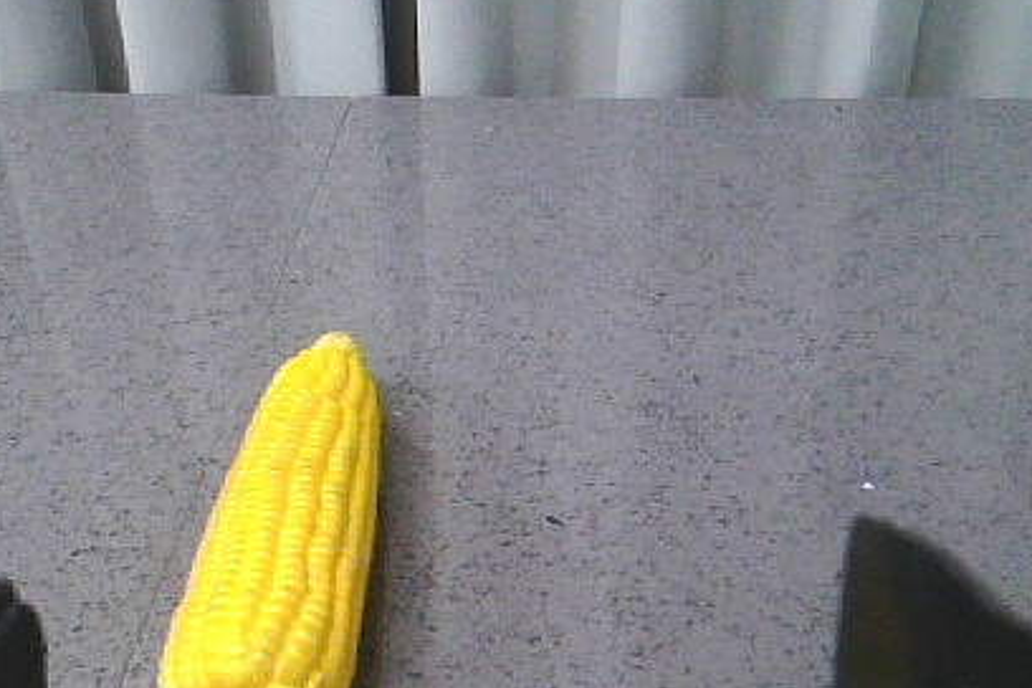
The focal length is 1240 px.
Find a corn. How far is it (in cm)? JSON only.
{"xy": [256, 676], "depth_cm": 30.4}
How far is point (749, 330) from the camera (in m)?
0.50
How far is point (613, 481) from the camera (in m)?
0.42
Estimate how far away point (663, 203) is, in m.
0.59
